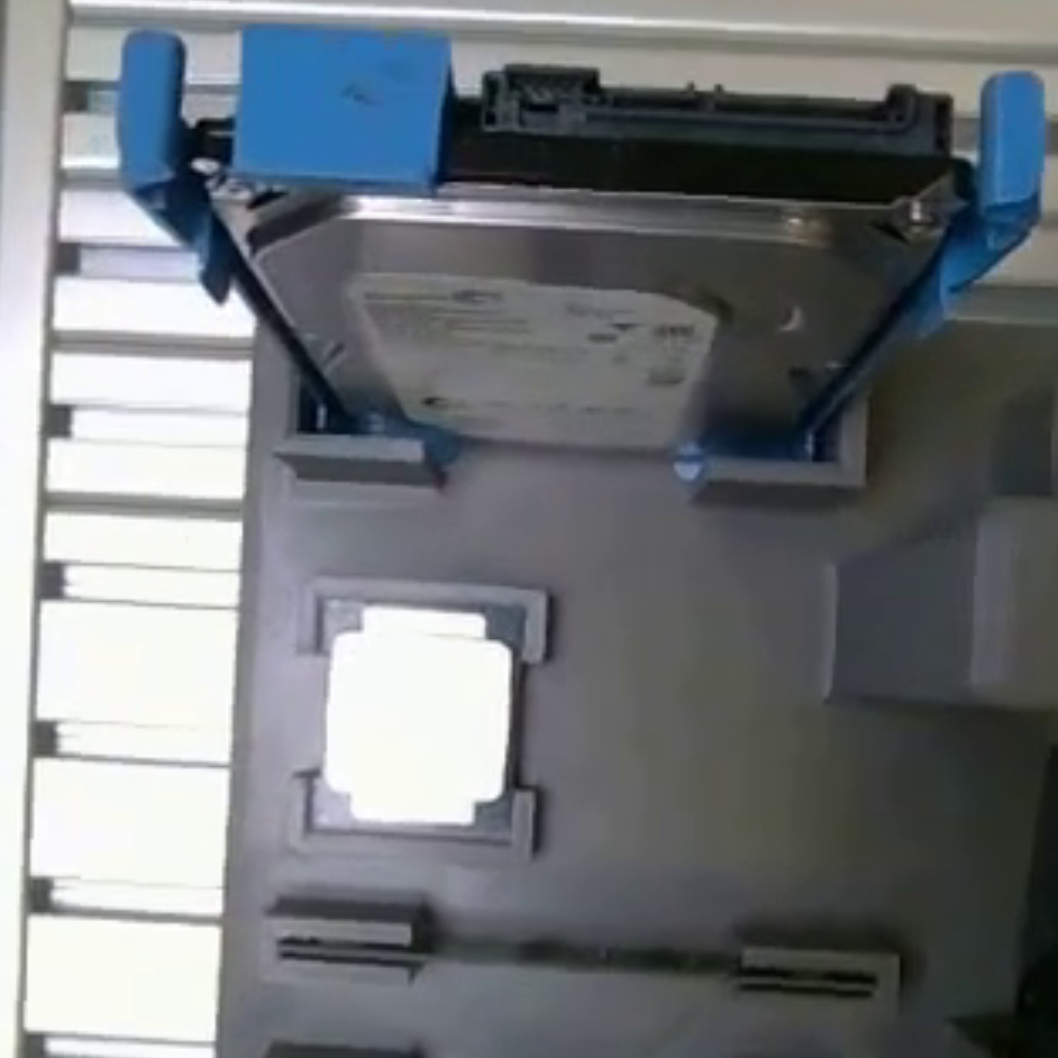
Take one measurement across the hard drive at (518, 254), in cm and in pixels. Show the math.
True size ≈ 11.3 cm
Edges: (171, 231), (964, 285)
Size in the image = √((964 - 171)² + (285 - 231)²) = 795 px
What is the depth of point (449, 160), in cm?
17.0
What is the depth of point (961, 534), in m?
0.196
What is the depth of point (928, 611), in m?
0.218
